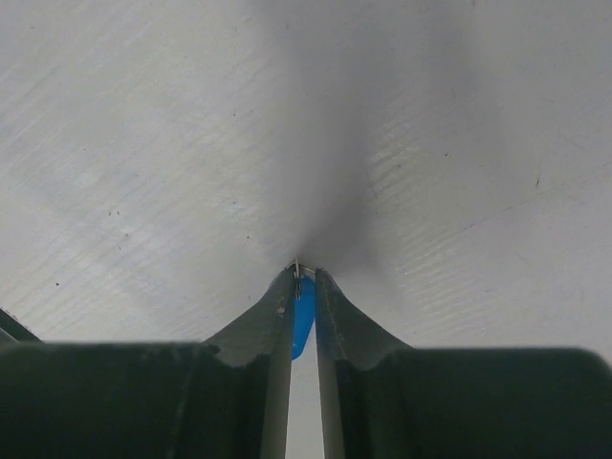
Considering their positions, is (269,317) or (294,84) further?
(294,84)

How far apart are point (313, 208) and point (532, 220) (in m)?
0.083

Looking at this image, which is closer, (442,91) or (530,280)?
(442,91)

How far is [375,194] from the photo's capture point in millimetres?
138

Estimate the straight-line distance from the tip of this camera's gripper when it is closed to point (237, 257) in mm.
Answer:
29

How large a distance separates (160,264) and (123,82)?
0.072 meters

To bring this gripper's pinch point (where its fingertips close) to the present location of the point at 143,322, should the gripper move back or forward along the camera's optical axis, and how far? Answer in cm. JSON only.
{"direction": "forward", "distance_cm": 2.4}

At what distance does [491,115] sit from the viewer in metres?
0.123

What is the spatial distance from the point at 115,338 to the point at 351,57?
16.2 centimetres

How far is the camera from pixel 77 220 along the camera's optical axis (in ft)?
0.487

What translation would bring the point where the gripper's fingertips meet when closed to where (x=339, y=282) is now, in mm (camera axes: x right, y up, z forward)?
(15, -3, 8)

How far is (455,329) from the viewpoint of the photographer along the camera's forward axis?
167 mm

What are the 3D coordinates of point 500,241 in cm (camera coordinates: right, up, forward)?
(7.6, -0.3, 14.5)

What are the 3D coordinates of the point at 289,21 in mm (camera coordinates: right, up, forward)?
(-5, 65, 113)

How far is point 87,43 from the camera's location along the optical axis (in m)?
0.118

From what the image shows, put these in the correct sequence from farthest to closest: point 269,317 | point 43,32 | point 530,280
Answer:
point 530,280 → point 43,32 → point 269,317

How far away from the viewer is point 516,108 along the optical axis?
0.122 m

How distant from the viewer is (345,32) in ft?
0.373

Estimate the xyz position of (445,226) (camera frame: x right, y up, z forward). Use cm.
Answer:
(5.3, 0.3, 14.3)

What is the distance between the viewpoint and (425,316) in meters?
0.165

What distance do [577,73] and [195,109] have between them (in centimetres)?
12.3

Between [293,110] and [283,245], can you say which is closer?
[293,110]

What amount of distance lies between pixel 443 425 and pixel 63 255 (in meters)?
0.171

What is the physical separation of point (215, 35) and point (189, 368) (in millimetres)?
112

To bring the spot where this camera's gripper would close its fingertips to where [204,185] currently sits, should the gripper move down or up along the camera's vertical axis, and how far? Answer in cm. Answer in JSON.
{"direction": "up", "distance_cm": 3.6}

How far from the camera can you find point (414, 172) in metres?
0.134

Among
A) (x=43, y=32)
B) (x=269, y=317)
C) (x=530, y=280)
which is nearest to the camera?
(x=269, y=317)
